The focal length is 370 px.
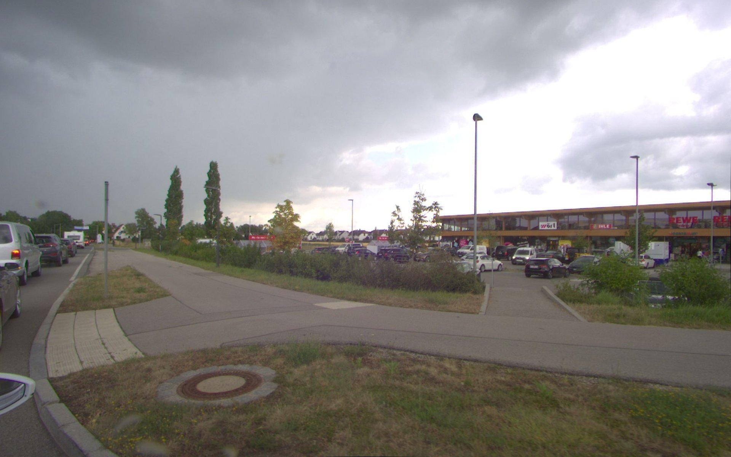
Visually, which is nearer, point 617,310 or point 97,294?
point 617,310

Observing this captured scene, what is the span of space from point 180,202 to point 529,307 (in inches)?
3056

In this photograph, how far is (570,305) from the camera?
8574 mm

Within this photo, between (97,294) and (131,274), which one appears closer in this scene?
(97,294)

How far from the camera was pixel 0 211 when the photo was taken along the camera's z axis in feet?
236

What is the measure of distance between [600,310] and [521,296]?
10.7 ft

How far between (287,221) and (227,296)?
1733 cm

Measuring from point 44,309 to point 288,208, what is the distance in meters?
18.8

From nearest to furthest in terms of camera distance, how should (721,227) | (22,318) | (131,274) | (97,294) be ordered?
(22,318) → (97,294) → (131,274) → (721,227)

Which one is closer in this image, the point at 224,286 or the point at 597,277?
the point at 224,286

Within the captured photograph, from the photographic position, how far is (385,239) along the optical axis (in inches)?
2099

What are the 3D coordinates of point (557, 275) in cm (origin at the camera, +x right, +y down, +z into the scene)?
(1479, 295, 2890)

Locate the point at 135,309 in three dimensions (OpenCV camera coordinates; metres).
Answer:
(-4.65, 1.42, 7.54)

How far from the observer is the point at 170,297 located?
29.1 feet

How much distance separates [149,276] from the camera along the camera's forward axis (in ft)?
46.3

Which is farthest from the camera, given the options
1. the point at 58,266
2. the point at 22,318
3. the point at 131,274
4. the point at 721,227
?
the point at 721,227

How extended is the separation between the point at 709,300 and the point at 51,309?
14490 mm

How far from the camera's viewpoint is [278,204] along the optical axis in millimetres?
26398

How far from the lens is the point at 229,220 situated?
38502mm

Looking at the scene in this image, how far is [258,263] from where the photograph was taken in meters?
24.0

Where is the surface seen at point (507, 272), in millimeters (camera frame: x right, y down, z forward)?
(12438, 3110, 32808)

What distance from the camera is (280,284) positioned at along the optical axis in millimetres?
12099

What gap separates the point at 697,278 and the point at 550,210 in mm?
66762
